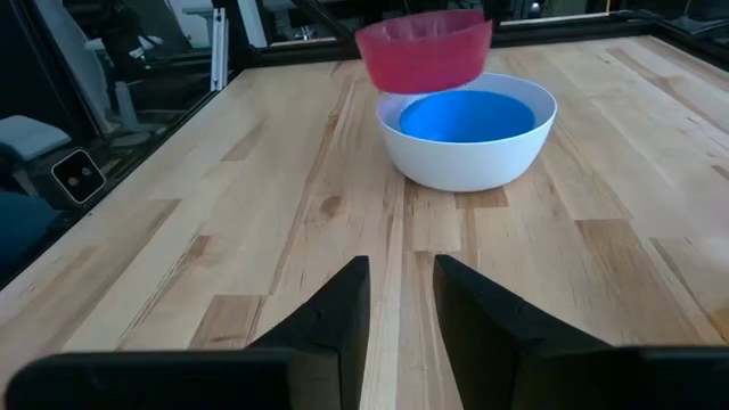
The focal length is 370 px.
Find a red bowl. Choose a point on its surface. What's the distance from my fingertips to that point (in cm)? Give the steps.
Where the fingertips would meet: at (405, 268), depth ≈ 10.9 cm
Red bowl: at (424, 50), depth ≈ 28.1 cm
Forward = object depth - fingertip depth = 28.1 - 10.9 = 17.2 cm
Right of the fingertips ≈ 3.1 cm
Down from the fingertips ≈ -13.7 cm
Straight-line distance = √(forward² + right² + down²) = √(17.2² + 3.1² + (-13.7)²) = 22.2 cm
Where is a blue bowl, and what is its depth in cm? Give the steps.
Pixel: (461, 115)
Opposite edges: (401, 116), (534, 116)
Span in the image = 534 - 401 = 133 px
True span ≈ 12.6 cm
Depth = focal length × true span / span in the image = 370 × 12.6 / 133 = 35.1 cm
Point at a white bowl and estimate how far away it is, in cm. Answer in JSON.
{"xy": [459, 166], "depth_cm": 29.7}
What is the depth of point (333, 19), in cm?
65.9
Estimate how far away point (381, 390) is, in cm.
20.0
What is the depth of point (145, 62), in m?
0.769
